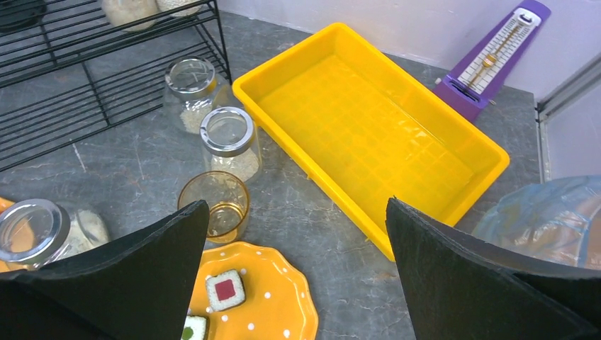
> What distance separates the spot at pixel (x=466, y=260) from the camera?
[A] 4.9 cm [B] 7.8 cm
B
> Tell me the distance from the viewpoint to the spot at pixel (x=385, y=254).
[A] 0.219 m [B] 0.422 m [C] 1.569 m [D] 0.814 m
B
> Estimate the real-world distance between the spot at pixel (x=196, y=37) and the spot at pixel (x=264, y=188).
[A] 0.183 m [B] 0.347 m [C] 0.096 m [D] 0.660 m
B
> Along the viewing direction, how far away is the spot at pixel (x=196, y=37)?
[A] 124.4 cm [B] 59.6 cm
B
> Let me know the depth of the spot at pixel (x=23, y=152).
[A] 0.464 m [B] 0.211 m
A
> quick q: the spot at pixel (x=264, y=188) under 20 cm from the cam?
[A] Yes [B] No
B
